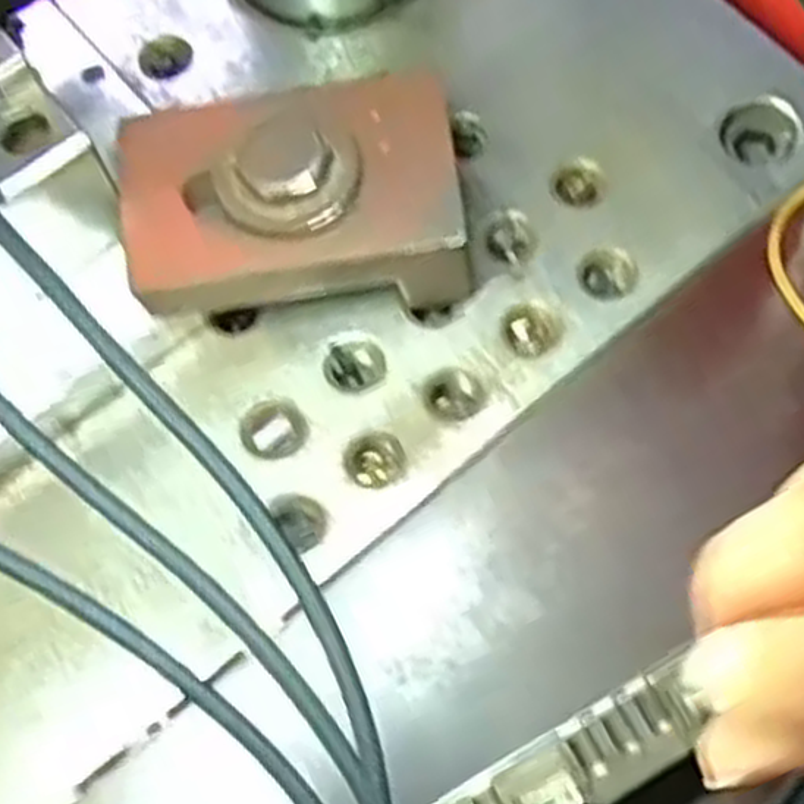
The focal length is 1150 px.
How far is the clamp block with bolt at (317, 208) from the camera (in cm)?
26.3
